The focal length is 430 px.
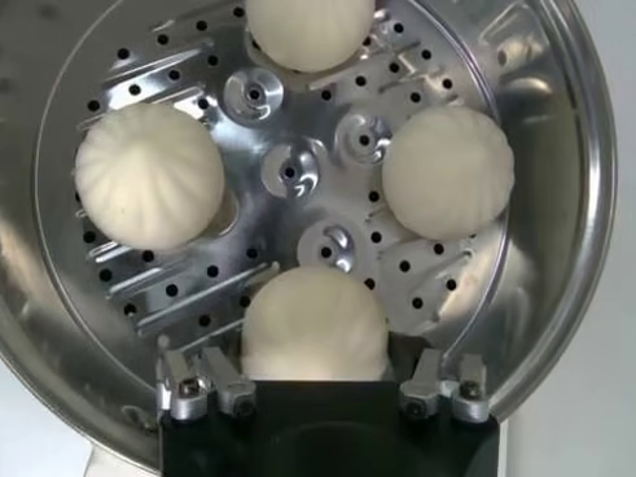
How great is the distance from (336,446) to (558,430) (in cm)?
29.8

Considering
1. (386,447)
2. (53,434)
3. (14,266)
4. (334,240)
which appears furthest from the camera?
(53,434)

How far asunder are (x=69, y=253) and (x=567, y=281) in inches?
9.81

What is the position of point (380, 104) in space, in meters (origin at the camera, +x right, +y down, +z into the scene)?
(0.038, -0.083, 0.268)

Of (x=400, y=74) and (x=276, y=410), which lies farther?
(x=400, y=74)

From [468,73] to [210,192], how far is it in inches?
6.95

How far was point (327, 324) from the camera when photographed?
228 millimetres

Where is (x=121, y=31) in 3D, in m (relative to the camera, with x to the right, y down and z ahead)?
(-0.115, -0.121, 0.245)

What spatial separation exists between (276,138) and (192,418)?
0.551 ft

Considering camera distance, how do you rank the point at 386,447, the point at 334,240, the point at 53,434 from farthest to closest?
the point at 53,434 > the point at 334,240 > the point at 386,447

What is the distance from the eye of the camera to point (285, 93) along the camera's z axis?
0.260 meters

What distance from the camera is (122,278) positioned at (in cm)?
23.2

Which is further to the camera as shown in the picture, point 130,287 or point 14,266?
point 130,287

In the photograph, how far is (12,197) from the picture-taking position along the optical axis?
0.197m

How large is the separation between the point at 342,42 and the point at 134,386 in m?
0.220

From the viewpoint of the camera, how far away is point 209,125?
0.250 metres

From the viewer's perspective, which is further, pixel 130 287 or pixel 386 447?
pixel 130 287

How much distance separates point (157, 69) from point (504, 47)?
19.8cm

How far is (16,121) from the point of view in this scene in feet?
0.669

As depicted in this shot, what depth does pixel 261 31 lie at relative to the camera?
0.247m

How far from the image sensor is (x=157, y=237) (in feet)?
0.688

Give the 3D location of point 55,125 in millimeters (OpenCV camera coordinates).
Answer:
(-145, -62, 228)

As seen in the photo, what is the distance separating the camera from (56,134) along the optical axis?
9.00 inches
